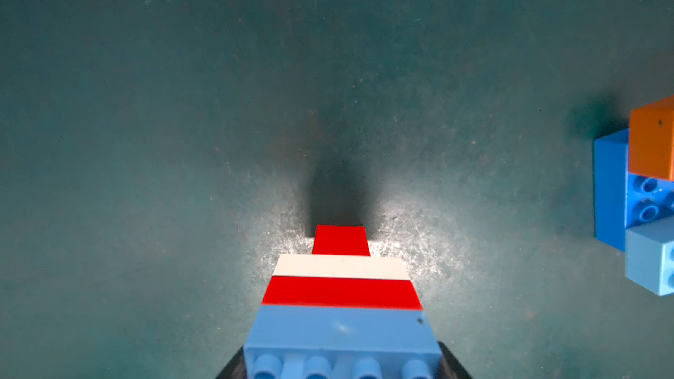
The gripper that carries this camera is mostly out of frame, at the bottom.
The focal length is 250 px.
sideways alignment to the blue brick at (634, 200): Right 16.0cm.
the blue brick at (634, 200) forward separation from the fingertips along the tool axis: 6.4cm.
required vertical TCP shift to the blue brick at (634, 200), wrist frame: Up 3.5cm.
